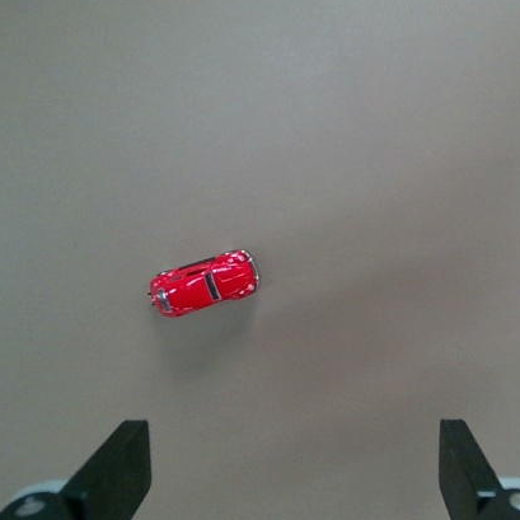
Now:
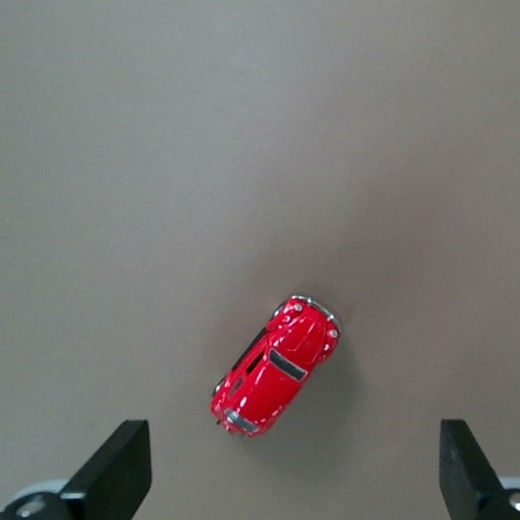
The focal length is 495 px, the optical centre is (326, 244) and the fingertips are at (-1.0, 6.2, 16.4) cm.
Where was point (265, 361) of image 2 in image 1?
[201, 275]
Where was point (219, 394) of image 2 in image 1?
[161, 277]
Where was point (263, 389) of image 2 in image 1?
[189, 291]
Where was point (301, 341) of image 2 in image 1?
[230, 279]
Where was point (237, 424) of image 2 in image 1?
[161, 301]
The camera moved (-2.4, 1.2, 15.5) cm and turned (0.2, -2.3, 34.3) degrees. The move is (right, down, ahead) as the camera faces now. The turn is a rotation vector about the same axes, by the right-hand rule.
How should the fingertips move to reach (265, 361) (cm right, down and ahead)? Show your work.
In image 1: (201, 275)
Lens distortion: small
With the camera's turn undone = (201, 275) rotated by (-0.2, 2.3, -34.3) degrees = (260, 335)
Disparity in y = 335 − 361 = -26 px
Pixels from centre = 335 − 244 = 91 px
Depth = (focal length × move down − pixels from centre × move ahead) ÷ disparity = (495 × 1.2 − 91 × 15.5) ÷ (-26) = (594 − 1410.5) ÷ (-26) = -816.5 ÷ (-26) = 31.4 cm
Right of the camera = (x − centre x) × depth ÷ focal length = (265 − 326) × 31.4 ÷ 495 = -3.9 cm
Down from the camera = (y − centre y) × depth ÷ focal length = (361 − 244) × 31.4 ÷ 495 = 7.4 cm
Offset = (right, down, depth) − fingertips = (-3.9, 7.4, 31.4) − (-1.0, 6.2, 16.4) = (-2.9, 1.2, 15.0) cm
Between the fingers? no
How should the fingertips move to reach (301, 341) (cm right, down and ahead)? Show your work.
In image 1: (230, 279)
Lens distortion: small
With the camera's turn undone = (230, 279) rotated by (-0.2, 2.3, -34.3) degrees = (286, 322)
Disparity in y = 322 − 341 = -19 px
Pixels from centre = 322 − 244 = 78 px
Depth = (focal length × move down − pixels from centre × move ahead) ÷ disparity = (495 × 1.2 − 78 × 15.5) ÷ (-19) = (594 − 1209) ÷ (-19) = -615 ÷ (-19) = 32.4 cm
Right of the camera = (x − centre x) × depth ÷ focal length = (301 − 326) × 32.4 ÷ 495 = -1.6 cm
Down from the camera = (y − centre y) × depth ÷ focal length = (341 − 244) × 32.4 ÷ 495 = 6.3 cm
Offset = (right, down, depth) − fingertips = (-1.6, 6.3, 32.4) − (-1.0, 6.2, 16.4) = (-0.6, 0.1, 16.0) cm
Between the fingers? no
